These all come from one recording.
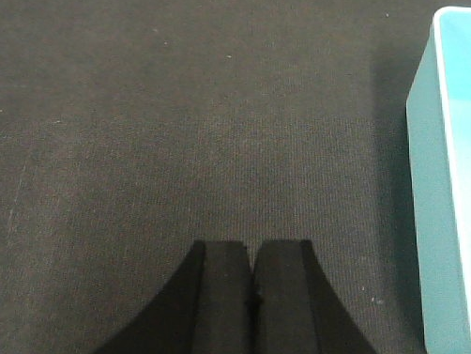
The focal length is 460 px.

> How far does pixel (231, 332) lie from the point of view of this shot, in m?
0.083 meters
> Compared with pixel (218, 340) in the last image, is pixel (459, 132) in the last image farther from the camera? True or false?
True
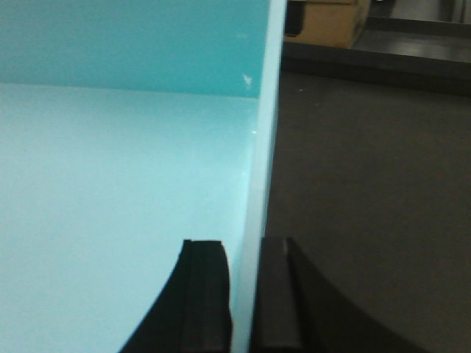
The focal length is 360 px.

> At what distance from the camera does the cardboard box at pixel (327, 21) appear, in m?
0.812 meters
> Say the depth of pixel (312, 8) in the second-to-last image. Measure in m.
0.461 meters
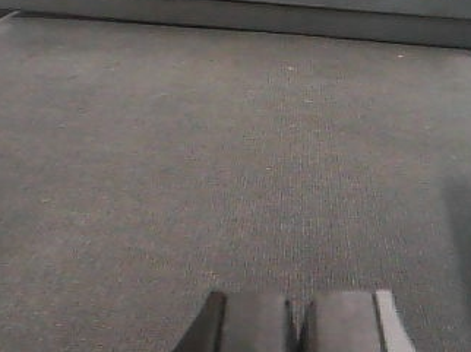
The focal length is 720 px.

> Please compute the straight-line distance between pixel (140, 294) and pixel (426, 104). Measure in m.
0.435 meters
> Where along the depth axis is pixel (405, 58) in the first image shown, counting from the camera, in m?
0.435 meters
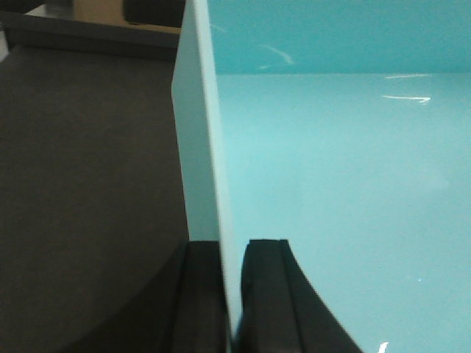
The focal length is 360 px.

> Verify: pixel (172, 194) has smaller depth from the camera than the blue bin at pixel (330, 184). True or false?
False
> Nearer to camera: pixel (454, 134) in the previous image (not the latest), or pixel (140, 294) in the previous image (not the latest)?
Pixel (140, 294) in the previous image (not the latest)
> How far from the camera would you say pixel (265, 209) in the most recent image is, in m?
0.207 meters
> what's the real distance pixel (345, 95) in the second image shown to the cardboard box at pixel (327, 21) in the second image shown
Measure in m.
0.167 meters
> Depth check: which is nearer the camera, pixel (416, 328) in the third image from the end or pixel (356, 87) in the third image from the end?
Pixel (416, 328) in the third image from the end
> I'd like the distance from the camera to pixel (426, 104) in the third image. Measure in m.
0.733 meters
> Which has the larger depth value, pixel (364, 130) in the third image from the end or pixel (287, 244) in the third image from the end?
Pixel (364, 130) in the third image from the end
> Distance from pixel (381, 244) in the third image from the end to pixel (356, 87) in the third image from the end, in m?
0.378 meters
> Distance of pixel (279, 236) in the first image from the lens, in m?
0.363 meters
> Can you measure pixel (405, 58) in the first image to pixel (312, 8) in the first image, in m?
0.105 meters
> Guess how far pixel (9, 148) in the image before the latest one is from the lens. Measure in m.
0.582 meters
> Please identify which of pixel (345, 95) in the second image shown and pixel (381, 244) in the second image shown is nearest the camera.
Pixel (381, 244) in the second image shown
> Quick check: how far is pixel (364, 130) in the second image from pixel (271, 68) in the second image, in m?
0.711 meters
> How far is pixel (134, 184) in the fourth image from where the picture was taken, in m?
0.611 meters
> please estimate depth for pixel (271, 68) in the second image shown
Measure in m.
0.139 meters
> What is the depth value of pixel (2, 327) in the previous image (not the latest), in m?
0.375 meters
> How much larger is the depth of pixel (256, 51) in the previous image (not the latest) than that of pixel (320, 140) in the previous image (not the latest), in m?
0.260 meters
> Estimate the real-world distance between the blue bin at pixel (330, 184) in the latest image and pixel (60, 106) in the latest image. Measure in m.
0.641 meters
